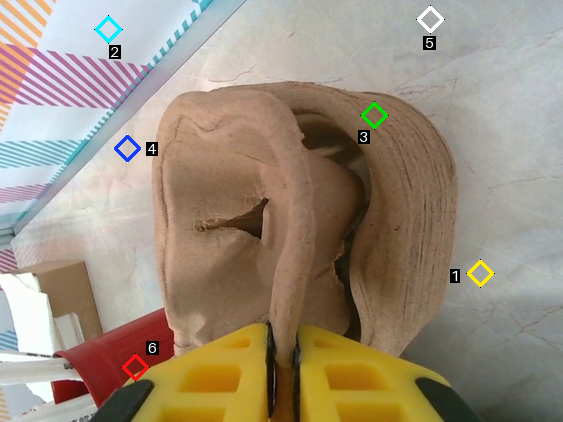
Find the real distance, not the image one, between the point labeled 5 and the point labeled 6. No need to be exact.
258 millimetres
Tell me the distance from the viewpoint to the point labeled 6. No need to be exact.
223 millimetres
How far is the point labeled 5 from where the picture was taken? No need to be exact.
155 millimetres
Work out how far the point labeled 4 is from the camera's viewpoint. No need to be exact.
345 millimetres
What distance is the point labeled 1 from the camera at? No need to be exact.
161 millimetres
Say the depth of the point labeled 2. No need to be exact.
255 millimetres
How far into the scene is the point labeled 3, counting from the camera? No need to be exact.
94 millimetres
